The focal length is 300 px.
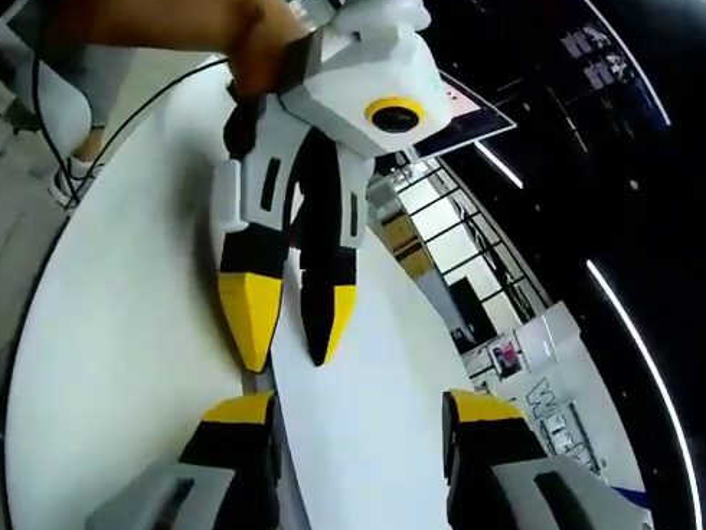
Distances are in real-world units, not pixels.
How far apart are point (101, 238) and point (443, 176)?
259.72 inches

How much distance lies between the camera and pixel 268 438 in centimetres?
7.6

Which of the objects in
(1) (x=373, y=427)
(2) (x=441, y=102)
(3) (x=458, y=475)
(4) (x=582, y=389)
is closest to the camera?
(3) (x=458, y=475)

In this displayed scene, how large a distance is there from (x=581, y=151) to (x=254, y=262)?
2.328 feet

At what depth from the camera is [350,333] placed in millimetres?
256

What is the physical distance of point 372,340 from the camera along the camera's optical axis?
30.6 cm

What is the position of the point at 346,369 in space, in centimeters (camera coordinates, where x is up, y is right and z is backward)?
(-7.5, -0.5, -20.9)

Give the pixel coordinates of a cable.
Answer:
[113, 140]

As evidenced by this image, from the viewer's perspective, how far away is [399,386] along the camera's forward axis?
0.310 m

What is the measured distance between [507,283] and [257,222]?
6.109 meters

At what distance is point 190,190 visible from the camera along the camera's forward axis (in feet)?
0.560

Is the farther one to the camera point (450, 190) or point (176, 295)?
point (450, 190)

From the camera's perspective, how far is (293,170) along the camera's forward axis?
13.7cm

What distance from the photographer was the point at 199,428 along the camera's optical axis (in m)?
0.074

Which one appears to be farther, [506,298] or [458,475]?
[506,298]

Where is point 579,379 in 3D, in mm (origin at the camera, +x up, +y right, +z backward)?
(-1911, 3747, -3733)

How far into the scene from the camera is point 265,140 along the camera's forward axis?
0.396 feet

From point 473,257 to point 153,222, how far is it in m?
6.123
